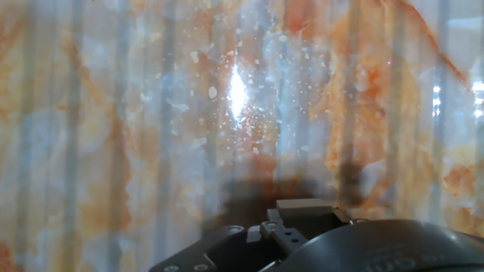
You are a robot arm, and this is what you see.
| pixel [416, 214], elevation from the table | 0 mm |
